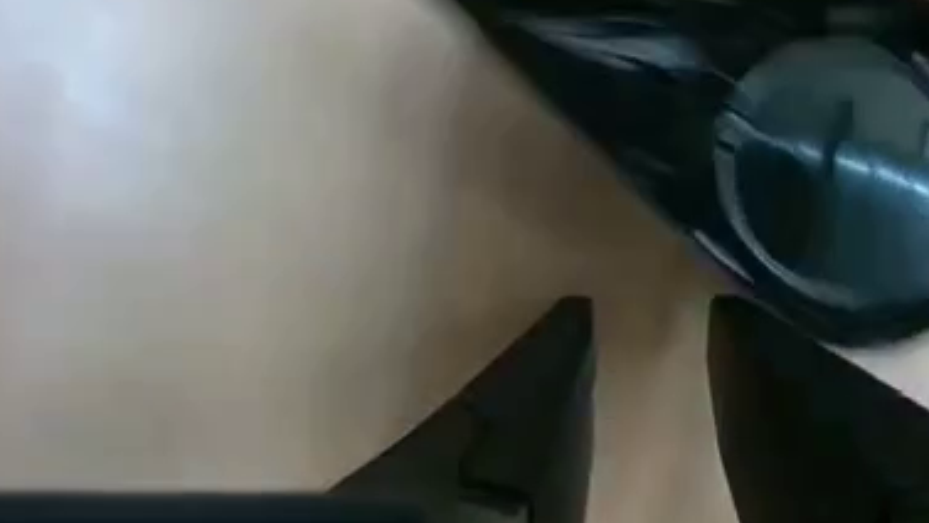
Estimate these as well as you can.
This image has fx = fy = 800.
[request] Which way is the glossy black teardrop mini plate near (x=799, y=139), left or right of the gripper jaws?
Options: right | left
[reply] right
